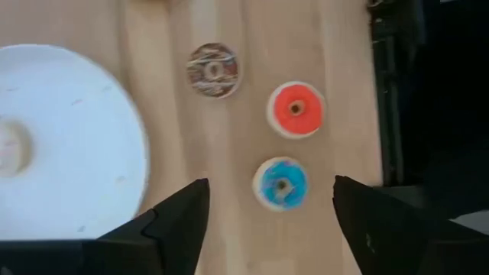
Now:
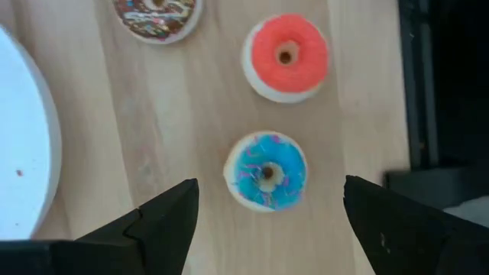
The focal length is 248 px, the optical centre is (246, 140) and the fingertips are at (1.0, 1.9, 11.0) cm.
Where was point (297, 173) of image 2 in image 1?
[301, 185]
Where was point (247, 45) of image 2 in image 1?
[270, 102]
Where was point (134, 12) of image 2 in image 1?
[200, 82]
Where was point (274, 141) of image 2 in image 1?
[287, 164]
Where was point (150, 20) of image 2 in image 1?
[210, 86]
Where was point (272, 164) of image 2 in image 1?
[284, 179]
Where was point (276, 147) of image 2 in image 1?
[288, 168]
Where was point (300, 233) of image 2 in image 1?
[302, 226]
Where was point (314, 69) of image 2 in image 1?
[314, 119]
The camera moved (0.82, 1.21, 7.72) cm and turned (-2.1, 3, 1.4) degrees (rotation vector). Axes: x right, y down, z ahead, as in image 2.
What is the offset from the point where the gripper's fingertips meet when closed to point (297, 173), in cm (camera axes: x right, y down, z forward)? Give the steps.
In image 1: (301, 185)
Lens distortion: small
With the camera's turn undone = (301, 185) rotated by (2.1, -3, -1.4) degrees = (288, 174)
Parallax in x = 288 - 297 = -9 px, too small to triangulate
Depth by eye: about 14.2 cm
Right of the camera = (x - centre x) * depth / focal length = (297 - 246) * 14.2 / 248 = 2.9 cm
Down from the camera = (y - centre y) * depth / focal length = (173 - 140) * 14.2 / 248 = 1.9 cm
Offset = (right, down, depth) - fingertips = (2.9, 1.9, 14.2) - (1.0, 1.9, 11.0) = (1.9, 0.0, 3.2) cm
Between the fingers? no
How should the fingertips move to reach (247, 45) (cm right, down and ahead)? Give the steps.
In image 1: (270, 102)
Lens distortion: small
With the camera's turn undone = (270, 102) rotated by (2.1, -3, -1.4) degrees = (256, 92)
Parallax in y = 92 - 45 = 47 px
Pixels from centre = 92 - 140 = -48 px
Depth = (focal length * move down - pixels from centre * move ahead) / parallax = (248 * 1.21 - (-48) * 7.72) / 47 = (300.08 - (-370.56)) / 47 = 670.64 / 47 = 14.3 cm
Right of the camera = (x - centre x) * depth / focal length = (247 - 246) * 14.3 / 248 = 0.1 cm
Down from the camera = (y - centre y) * depth / focal length = (45 - 140) * 14.3 / 248 = -5.5 cm
Offset = (right, down, depth) - fingertips = (0.1, -5.5, 14.3) - (1.0, 1.9, 11.0) = (-0.9, -7.4, 3.3) cm
Between the fingers? no
